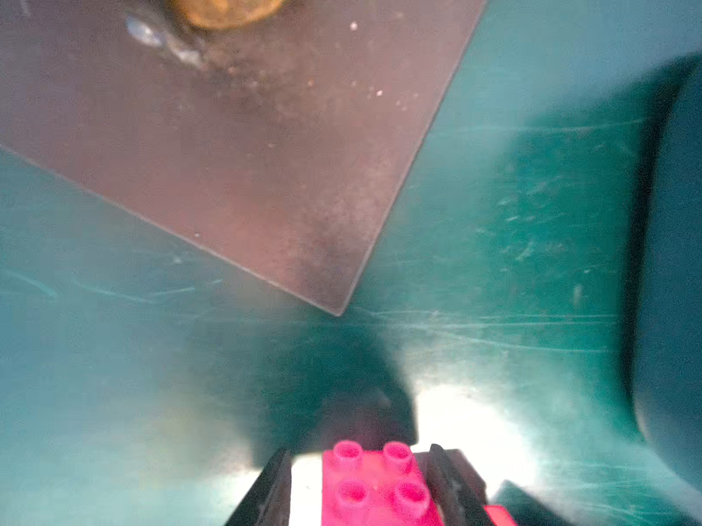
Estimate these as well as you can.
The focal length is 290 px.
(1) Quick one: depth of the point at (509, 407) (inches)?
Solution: approximately 3.9 inches
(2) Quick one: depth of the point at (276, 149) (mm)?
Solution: approximately 85 millimetres
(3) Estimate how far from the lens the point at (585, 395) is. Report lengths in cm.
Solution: approximately 10.0 centimetres
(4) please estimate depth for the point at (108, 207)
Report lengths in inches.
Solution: approximately 3.4 inches
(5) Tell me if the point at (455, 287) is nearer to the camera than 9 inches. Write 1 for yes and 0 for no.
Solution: 1
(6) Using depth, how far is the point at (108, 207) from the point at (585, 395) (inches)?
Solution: approximately 6.4 inches
